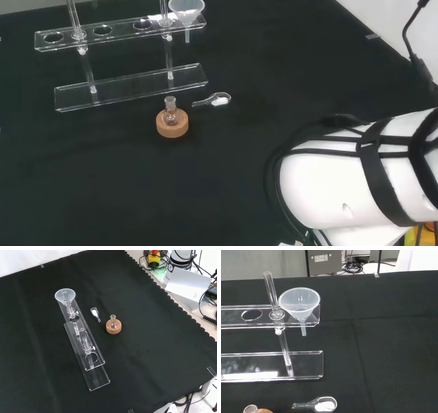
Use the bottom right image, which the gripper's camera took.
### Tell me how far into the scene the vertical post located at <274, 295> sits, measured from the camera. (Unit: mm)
467mm

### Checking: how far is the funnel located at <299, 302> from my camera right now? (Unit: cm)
50.7cm

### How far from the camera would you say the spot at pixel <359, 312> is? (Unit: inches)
31.7in

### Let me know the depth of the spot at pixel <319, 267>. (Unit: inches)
80.4in

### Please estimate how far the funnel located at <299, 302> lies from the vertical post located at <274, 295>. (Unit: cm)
6.3cm

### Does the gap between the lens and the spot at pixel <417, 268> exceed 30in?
yes

